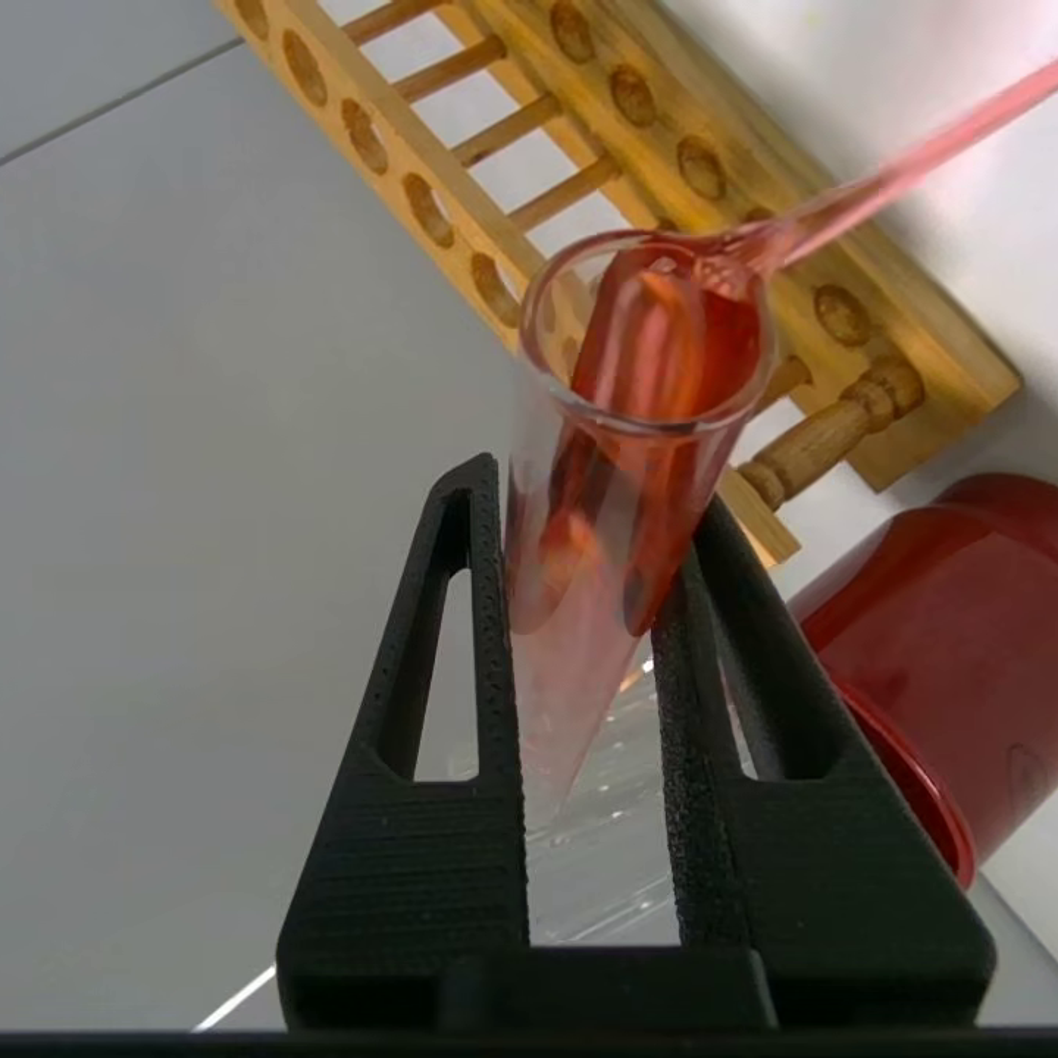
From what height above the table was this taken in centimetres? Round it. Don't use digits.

nineteen centimetres

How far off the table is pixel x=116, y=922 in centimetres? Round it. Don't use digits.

thirty centimetres

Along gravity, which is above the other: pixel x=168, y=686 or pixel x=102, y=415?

pixel x=168, y=686

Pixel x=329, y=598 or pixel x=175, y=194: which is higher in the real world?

pixel x=329, y=598

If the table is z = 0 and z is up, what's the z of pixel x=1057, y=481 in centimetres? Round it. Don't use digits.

zero centimetres

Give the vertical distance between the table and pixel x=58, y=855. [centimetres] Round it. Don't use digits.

thirty centimetres

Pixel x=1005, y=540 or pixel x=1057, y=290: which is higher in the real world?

pixel x=1005, y=540

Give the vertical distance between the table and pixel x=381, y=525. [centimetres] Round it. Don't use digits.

eleven centimetres

